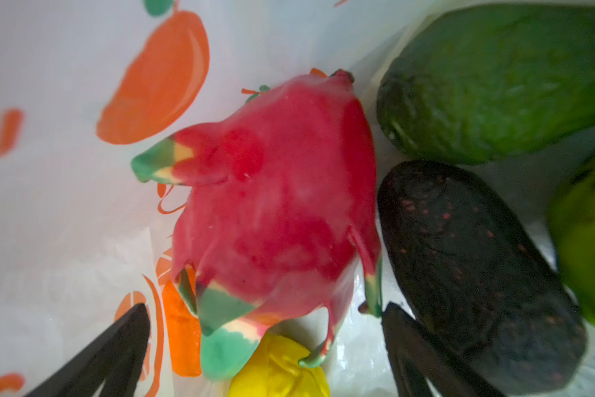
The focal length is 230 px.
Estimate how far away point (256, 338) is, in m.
0.112
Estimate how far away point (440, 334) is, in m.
0.090
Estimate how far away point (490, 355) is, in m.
0.080
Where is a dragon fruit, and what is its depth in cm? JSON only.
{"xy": [274, 211], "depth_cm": 8.5}
